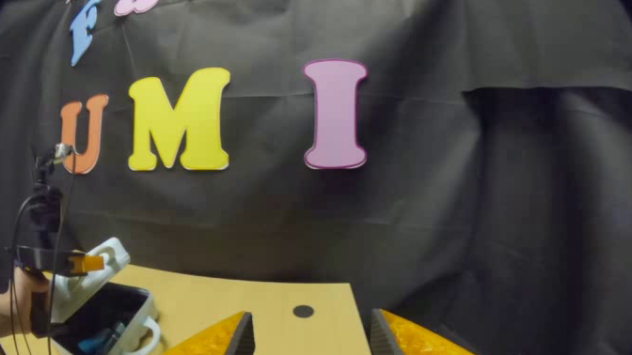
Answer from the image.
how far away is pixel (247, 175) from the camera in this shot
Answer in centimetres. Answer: 83.2 cm.
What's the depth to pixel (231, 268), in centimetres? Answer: 87.7 cm.
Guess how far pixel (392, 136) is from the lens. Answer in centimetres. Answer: 82.3 cm.
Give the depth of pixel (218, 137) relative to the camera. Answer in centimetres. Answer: 82.4 cm.
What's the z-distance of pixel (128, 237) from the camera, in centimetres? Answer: 83.4 cm.
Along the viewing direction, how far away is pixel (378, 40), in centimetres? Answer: 77.3 cm.
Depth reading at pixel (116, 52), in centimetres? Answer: 73.7 cm.
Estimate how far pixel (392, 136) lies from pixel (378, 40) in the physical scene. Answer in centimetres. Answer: 31.1 cm.
